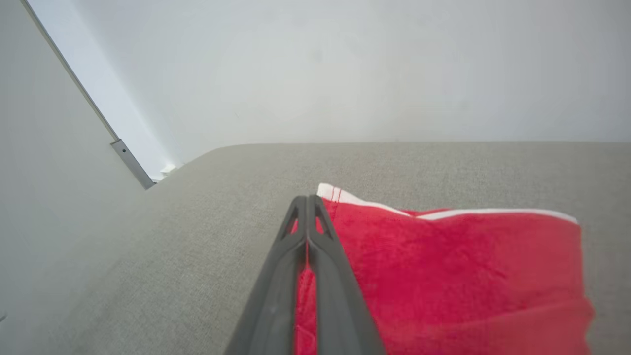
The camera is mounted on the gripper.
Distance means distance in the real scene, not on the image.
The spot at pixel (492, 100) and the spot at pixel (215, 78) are 65.4cm apart.
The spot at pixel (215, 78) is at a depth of 66.7cm.
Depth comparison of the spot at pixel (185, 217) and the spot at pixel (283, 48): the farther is the spot at pixel (283, 48).
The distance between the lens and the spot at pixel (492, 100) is 40.2cm.
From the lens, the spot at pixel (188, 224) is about 33.3cm away.
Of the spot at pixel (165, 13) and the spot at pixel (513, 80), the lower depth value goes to the spot at pixel (513, 80).
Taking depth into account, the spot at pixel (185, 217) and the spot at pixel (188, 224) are 2.7cm apart.
